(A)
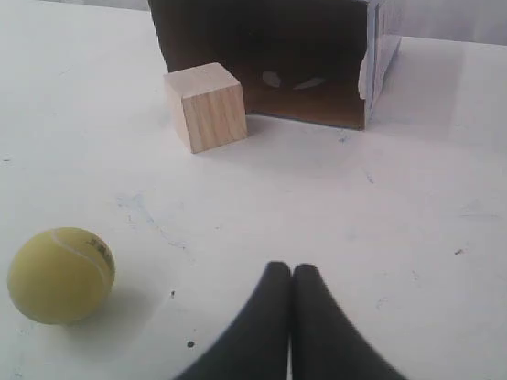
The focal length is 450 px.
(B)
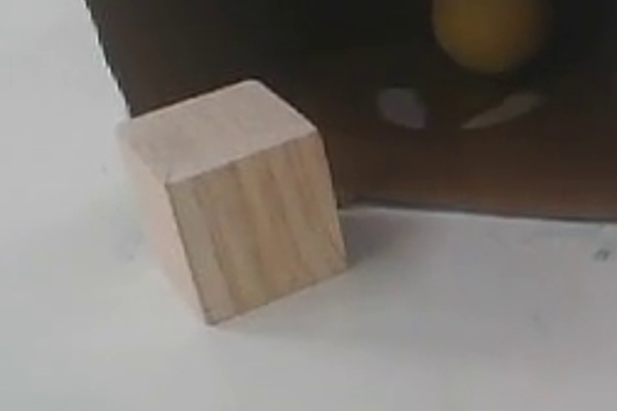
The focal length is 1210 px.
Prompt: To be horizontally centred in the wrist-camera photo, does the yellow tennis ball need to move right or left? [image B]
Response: left

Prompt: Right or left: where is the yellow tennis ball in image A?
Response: left

